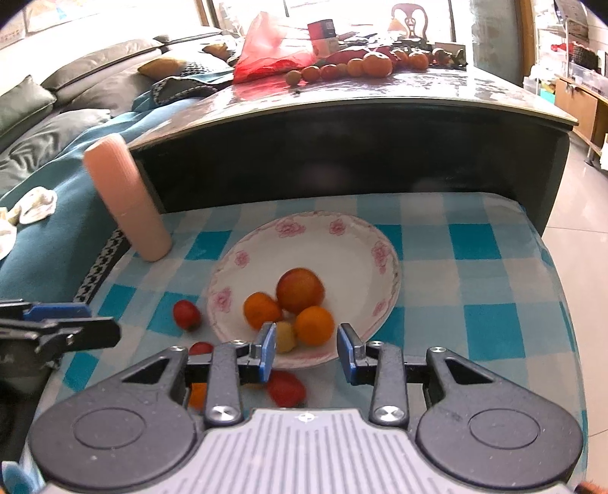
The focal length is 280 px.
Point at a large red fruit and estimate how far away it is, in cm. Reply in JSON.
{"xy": [300, 290], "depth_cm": 23.6}
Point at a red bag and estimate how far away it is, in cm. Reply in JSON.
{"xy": [274, 53], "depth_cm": 59.1}
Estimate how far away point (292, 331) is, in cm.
22.4
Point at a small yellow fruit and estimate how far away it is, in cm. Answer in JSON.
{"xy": [285, 337], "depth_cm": 22.2}
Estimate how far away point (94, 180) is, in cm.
26.9
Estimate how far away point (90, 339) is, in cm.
12.7
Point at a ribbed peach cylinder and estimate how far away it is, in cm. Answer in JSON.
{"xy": [125, 198], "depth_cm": 29.9}
